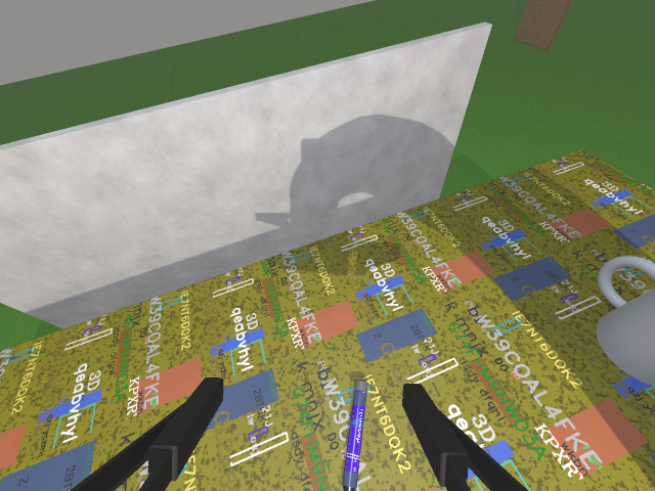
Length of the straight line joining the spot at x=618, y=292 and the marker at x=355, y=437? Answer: 0.322 meters
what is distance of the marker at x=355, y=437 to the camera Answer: 0.231 meters
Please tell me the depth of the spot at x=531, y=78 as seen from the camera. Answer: 1.996 meters
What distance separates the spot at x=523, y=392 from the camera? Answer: 0.249 meters
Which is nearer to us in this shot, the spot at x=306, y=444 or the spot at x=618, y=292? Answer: the spot at x=306, y=444
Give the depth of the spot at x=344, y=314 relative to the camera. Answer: 0.312 meters
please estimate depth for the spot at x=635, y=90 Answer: 1.763 meters
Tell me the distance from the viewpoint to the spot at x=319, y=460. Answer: 0.234 meters
